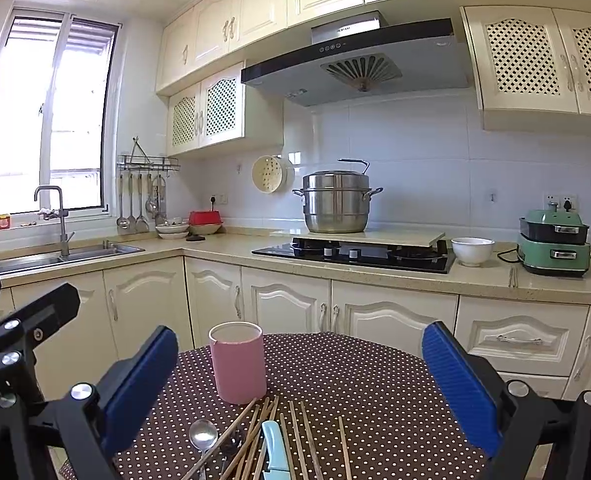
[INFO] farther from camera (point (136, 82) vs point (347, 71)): point (136, 82)
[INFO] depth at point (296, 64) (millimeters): 1039
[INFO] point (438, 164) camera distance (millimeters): 1237
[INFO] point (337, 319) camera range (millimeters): 980
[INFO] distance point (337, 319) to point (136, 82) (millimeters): 1898
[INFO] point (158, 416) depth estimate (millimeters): 367
